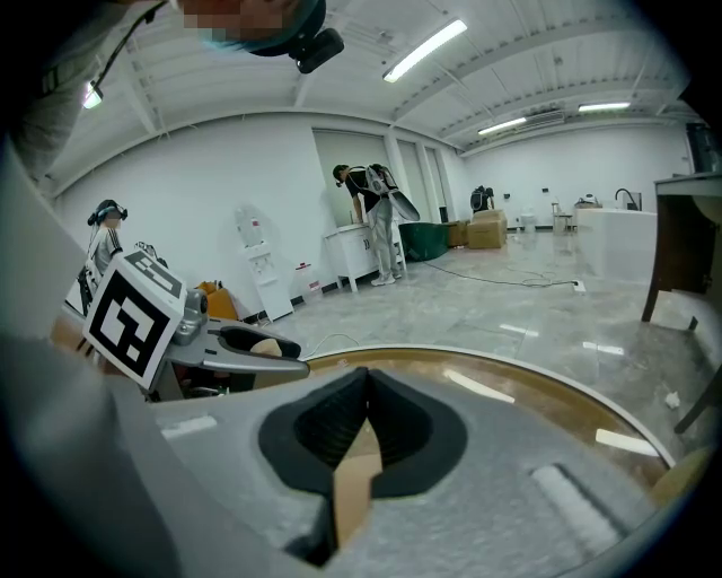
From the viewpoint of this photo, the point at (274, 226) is 1.99 metres away.
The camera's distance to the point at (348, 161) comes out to 2.56 metres.
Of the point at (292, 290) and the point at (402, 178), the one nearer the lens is the point at (292, 290).
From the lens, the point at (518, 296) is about 1.06 metres away.
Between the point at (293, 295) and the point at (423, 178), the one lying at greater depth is the point at (423, 178).
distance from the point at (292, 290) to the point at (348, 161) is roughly 2.32 metres
